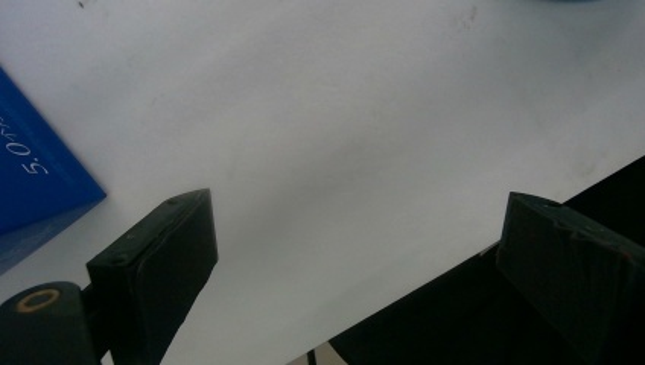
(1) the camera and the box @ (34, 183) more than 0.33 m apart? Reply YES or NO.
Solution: NO
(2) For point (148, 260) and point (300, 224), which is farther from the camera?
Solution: point (300, 224)
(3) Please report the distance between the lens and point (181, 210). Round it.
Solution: 0.08 m
